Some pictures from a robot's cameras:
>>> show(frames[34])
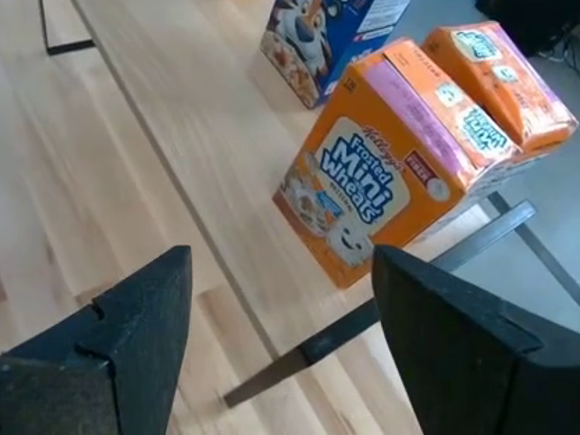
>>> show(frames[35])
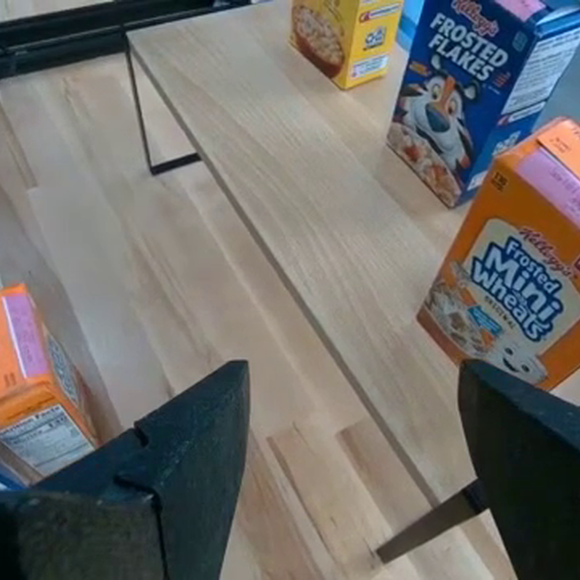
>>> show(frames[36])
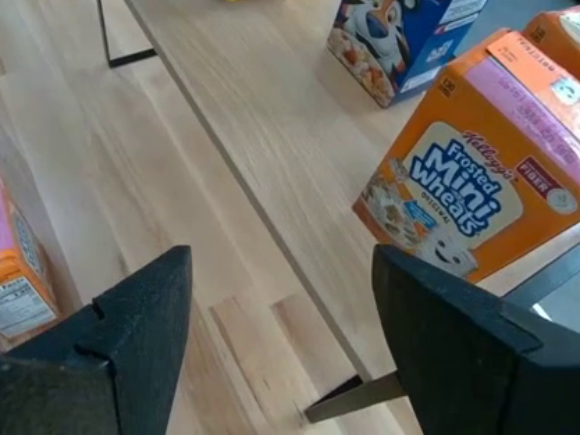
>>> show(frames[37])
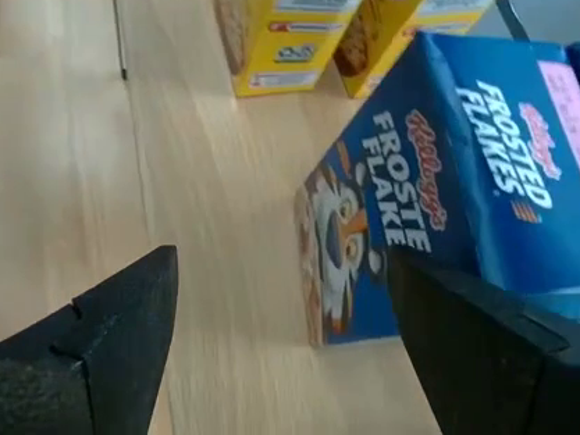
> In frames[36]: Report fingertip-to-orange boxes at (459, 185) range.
10.6 centimetres away.
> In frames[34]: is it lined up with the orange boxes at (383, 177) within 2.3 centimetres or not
No
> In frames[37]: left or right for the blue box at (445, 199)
I'm going with right.
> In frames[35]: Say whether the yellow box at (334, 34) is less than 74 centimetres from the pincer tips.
Yes
